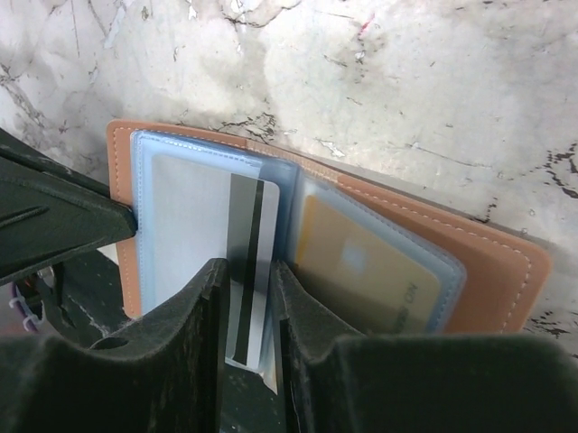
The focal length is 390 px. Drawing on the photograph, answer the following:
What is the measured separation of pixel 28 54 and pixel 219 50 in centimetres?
18.0

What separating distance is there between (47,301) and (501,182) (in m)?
0.37

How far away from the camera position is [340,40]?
0.12 m

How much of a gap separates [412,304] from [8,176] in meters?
0.15

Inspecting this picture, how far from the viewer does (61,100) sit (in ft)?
0.76

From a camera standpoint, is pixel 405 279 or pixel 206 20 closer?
pixel 405 279

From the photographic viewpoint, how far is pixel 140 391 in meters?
0.05

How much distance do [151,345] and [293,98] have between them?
0.09m

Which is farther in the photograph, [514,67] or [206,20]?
[206,20]

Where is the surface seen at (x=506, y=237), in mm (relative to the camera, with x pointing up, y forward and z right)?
(-5, 102, 55)

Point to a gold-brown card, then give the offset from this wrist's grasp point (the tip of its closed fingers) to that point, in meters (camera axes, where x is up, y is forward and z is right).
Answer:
(356,271), offset (0.002, -0.022, 0.037)

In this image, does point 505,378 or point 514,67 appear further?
point 514,67

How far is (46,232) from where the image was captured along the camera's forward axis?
0.16 metres

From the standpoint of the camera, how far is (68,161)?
0.25m

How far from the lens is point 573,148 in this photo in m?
0.09

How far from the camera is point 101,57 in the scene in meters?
0.19

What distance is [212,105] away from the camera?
0.509 feet

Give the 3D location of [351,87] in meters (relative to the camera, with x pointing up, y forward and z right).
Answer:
(0.038, 0.119, 0.019)
